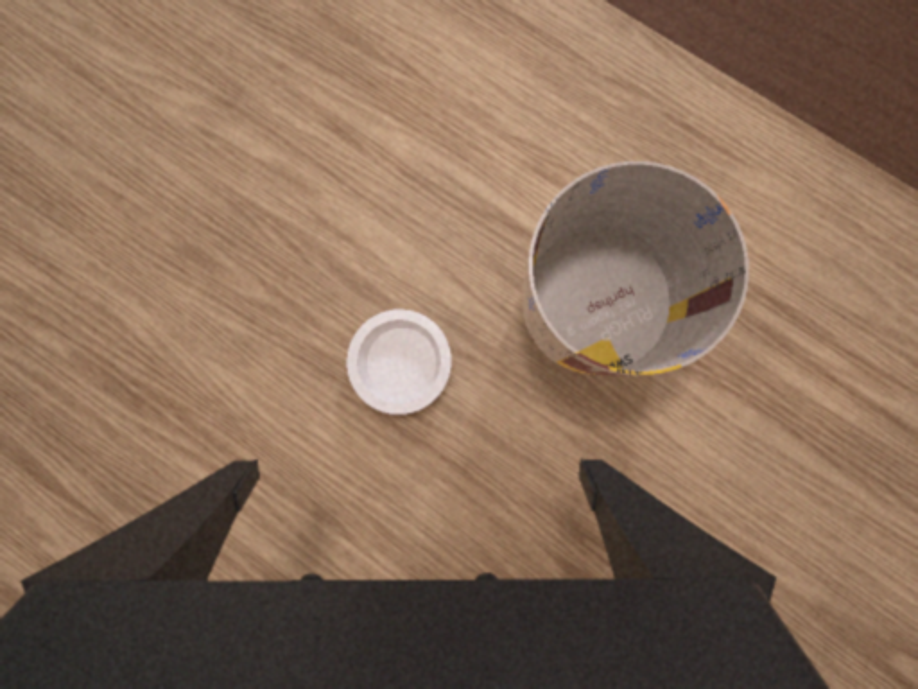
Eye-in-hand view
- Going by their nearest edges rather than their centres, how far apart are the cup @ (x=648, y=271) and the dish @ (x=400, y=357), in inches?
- roughly 1.5 inches
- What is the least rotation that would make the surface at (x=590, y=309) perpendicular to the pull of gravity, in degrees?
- roughly 0 deg
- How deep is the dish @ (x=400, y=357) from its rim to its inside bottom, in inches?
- roughly 0.4 inches
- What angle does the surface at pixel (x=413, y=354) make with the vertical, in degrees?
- roughly 90 deg
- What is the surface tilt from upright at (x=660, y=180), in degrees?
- roughly 1 deg
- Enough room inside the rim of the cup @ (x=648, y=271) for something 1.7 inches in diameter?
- yes
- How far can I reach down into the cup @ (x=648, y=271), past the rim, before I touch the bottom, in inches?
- roughly 2.7 inches
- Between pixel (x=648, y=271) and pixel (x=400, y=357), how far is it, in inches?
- roughly 5.1 inches
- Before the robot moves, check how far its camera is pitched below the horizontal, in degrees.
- roughly 84 deg
